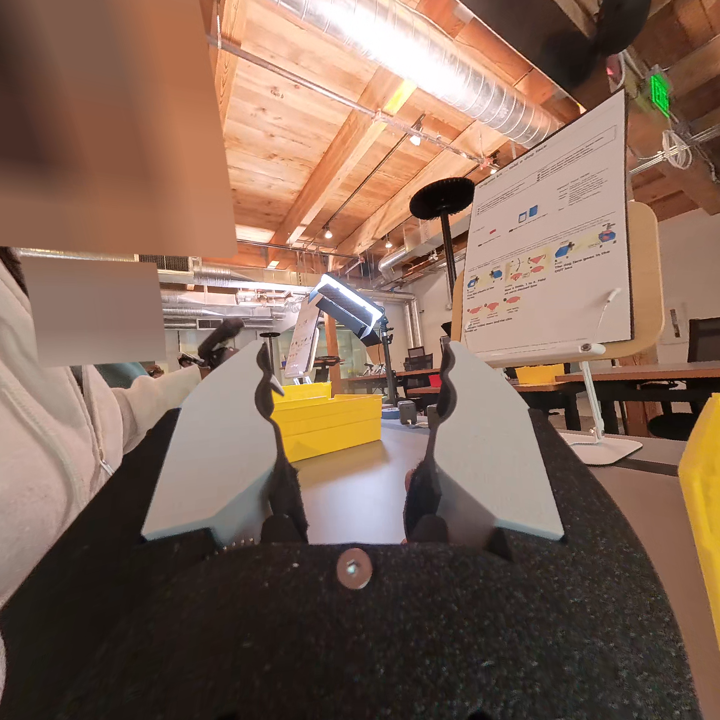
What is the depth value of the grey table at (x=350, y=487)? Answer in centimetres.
41.3 cm.
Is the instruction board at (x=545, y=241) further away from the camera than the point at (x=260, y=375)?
Yep.
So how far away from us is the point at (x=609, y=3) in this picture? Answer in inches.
74.4 in.
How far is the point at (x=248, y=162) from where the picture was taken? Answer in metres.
3.406 m.
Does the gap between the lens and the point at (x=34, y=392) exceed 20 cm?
Yep.
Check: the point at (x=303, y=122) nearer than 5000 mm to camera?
Yep.
